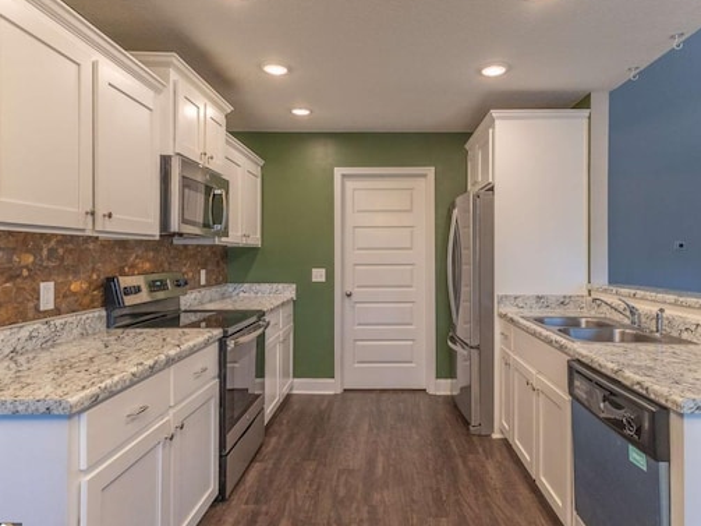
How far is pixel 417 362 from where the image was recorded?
407 centimetres

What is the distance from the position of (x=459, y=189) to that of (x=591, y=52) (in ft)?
5.74

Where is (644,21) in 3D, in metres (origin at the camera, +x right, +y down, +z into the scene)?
(1.46, -1.19, 1.96)

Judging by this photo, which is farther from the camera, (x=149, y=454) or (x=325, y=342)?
(x=325, y=342)

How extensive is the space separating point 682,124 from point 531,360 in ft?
11.6

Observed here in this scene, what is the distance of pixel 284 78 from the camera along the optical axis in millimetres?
2774

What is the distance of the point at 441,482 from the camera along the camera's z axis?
2442 millimetres

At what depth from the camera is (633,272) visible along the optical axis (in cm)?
408

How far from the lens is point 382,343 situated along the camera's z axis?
13.5ft

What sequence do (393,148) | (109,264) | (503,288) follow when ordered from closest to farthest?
(109,264) → (503,288) → (393,148)

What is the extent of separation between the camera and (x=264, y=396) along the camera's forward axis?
2997 mm

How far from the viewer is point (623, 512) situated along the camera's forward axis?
1.38 meters

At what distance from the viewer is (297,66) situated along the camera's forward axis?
8.45 ft

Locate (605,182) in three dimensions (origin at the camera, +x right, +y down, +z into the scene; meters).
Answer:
(1.81, -0.57, 2.84)

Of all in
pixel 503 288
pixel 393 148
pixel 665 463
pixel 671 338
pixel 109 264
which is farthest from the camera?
pixel 393 148

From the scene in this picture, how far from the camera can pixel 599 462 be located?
153 centimetres

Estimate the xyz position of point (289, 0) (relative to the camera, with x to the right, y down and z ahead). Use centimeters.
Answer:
(-27, -118, 190)

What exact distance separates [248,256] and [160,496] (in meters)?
2.62

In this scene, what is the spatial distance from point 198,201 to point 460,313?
6.75ft

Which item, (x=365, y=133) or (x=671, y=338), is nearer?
(x=671, y=338)

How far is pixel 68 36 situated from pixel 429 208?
9.87 feet

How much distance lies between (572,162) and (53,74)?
295 centimetres

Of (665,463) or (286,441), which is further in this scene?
(286,441)
